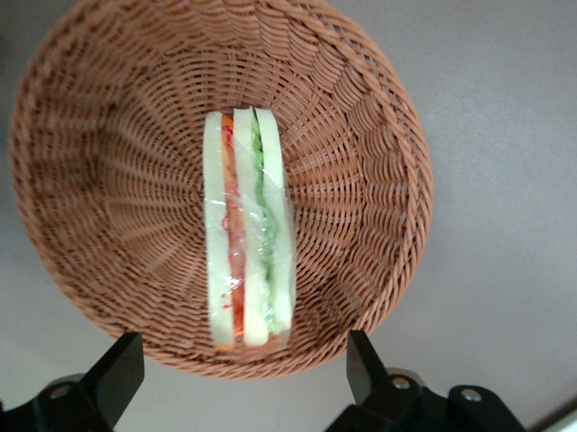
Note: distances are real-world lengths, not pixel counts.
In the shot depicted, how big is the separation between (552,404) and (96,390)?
1.345 ft

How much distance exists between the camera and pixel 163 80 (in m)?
0.252

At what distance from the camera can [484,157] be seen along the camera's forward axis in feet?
0.869

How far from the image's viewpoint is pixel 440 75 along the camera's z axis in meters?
0.248

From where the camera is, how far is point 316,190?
0.268 m

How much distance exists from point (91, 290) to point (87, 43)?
0.186 m

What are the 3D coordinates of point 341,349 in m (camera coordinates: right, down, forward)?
(0.038, 0.098, 0.265)

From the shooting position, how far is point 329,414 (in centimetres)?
37.0

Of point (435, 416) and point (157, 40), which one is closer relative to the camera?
point (435, 416)

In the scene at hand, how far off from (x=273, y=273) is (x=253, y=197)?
0.047 metres

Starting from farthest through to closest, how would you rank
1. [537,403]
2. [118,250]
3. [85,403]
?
1. [537,403]
2. [118,250]
3. [85,403]

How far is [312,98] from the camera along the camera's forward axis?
248mm

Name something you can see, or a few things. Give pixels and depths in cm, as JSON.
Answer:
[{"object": "round reddish-brown basket", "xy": [109, 161], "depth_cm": 27.8}, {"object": "sandwich", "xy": [244, 234], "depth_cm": 20.0}]

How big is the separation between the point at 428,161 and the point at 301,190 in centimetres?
9.5

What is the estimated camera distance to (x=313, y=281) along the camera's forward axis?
30.0cm

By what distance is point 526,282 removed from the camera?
0.976 ft

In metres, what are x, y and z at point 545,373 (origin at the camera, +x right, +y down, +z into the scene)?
(0.240, 0.145, 0.328)

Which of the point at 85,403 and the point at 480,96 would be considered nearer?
the point at 85,403
